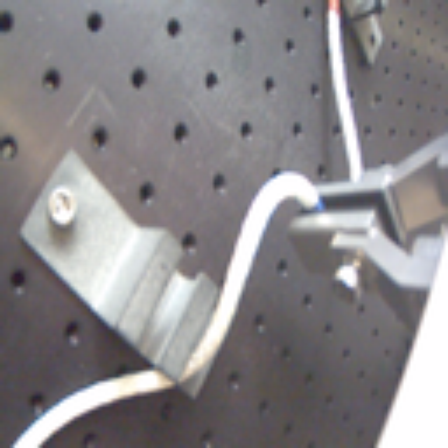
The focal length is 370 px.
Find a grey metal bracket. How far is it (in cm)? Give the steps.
Location: (127, 274)
Edges: (42, 194), (201, 336)
Size in the image = sqrt((201 - 42)**2 + (336 - 194)**2) = 213 px
Real size ~ 6.6 cm
Distance = focal length * real size / size in the image = 370 * 6.6 / 213 = 11.5 cm
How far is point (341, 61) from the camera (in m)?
0.21
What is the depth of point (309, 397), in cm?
19.7
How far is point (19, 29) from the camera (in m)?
0.11
